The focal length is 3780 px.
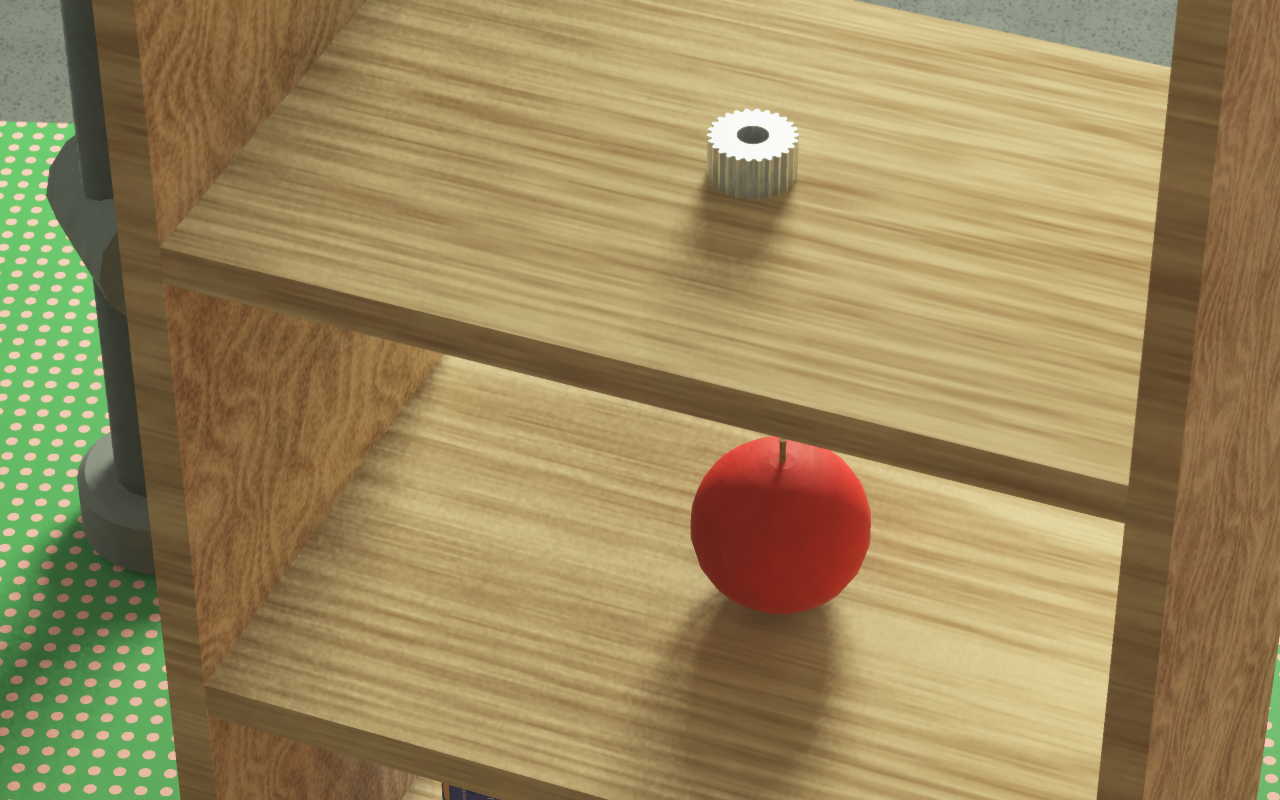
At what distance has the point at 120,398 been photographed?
69.24 inches

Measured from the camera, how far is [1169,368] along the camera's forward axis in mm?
1158

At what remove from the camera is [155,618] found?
177.8cm

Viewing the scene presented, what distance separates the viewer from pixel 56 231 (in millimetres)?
2018

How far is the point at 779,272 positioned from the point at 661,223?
0.160 feet

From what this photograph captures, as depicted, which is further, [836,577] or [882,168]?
[836,577]

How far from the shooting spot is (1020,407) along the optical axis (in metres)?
1.223

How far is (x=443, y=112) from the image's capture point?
4.446 feet

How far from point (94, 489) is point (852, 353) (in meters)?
0.645

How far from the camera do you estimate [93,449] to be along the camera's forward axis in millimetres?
1820

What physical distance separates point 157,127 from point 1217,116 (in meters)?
0.371

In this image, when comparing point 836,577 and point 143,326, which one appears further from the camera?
point 836,577

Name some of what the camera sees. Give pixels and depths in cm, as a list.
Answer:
- gear (752, 154): 130.6 cm

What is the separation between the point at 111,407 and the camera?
5.812 feet

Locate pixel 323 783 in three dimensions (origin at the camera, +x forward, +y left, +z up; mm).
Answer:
(1565, 131, -159)

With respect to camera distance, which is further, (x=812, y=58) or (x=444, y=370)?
(x=444, y=370)

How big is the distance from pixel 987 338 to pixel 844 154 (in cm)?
11.4

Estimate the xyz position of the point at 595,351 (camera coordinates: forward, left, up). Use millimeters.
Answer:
(1247, 15, 16)
